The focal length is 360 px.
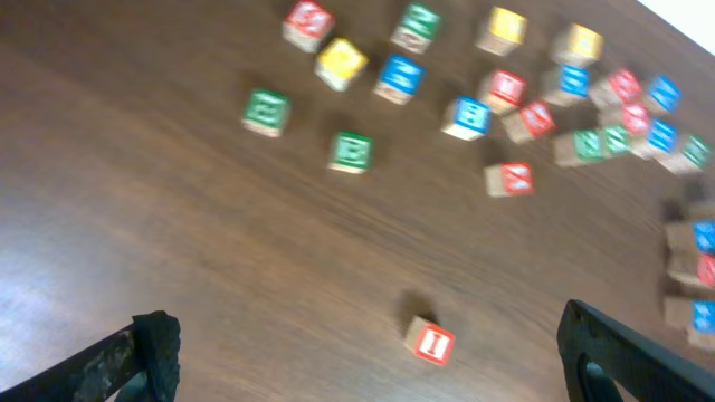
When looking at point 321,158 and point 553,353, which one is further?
point 553,353

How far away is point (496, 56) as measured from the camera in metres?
0.40

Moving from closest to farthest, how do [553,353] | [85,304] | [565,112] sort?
[85,304], [553,353], [565,112]

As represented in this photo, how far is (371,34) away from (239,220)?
232 mm

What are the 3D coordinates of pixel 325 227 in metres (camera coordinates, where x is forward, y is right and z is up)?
(0.353, -0.031, -0.025)

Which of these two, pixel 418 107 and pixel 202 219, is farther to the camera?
pixel 418 107

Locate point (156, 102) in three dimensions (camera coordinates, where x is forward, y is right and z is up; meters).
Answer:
(0.332, -0.185, 0.092)

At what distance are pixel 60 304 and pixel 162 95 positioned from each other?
0.20 meters

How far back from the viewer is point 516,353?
1.248 feet

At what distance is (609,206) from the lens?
41.5cm

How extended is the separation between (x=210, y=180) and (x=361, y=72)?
0.18 metres

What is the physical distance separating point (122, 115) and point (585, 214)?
488 mm

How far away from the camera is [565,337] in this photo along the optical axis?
90mm

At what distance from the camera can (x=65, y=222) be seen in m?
0.31

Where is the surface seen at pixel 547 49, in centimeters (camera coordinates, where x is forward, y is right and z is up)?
(41.6, 21.9, 17.6)

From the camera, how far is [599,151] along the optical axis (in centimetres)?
38.4

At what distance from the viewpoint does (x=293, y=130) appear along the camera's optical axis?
35.4 cm

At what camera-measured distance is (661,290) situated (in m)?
0.42

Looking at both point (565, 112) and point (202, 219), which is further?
point (565, 112)

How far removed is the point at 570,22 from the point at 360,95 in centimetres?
27.5

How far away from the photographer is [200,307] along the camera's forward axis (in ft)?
1.07

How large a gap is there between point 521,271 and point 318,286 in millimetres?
217

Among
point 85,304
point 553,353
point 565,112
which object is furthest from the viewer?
point 565,112
